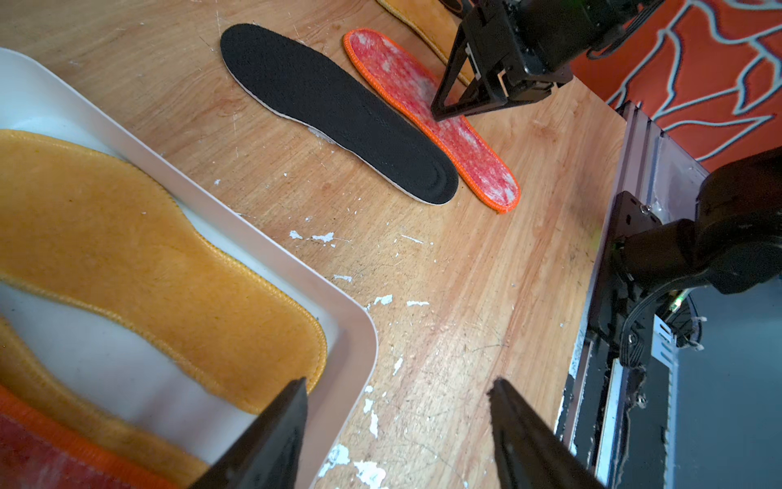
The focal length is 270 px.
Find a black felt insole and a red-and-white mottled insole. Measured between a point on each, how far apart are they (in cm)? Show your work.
Black felt insole: at (294, 80), depth ~ 24.1 cm
Red-and-white mottled insole: at (395, 73), depth ~ 28.3 cm
Gap across the image ~ 9.3 cm
Depth gap = 28.3 - 24.1 = 4.2 cm
Total distance = sqrt(gap across the image**2 + depth gap**2) = sqrt(9.3**2 + 4.2**2) = 10.2 cm
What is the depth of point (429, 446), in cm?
18.6
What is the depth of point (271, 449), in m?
0.070
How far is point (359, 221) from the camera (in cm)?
22.3
